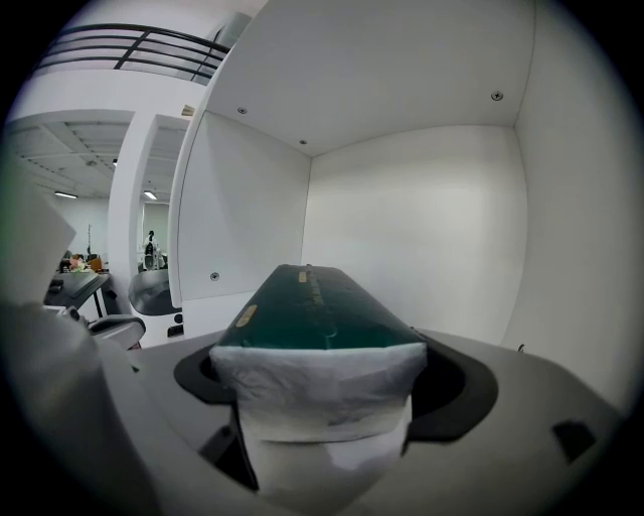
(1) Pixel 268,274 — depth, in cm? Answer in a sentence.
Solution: The range from the camera to pixel 268,274 is 29.2 centimetres.
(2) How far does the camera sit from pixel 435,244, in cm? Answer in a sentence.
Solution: Pixel 435,244 lies at roughly 17.7 centimetres from the camera.
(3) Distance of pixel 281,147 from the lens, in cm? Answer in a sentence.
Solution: The camera is separated from pixel 281,147 by 26.1 centimetres.
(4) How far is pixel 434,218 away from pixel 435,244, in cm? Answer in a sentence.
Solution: distance from pixel 434,218 to pixel 435,244 is roughly 3.5 centimetres
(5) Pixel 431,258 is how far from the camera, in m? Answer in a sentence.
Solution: The distance from the camera to pixel 431,258 is 0.181 metres.
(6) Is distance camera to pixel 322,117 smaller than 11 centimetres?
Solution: no
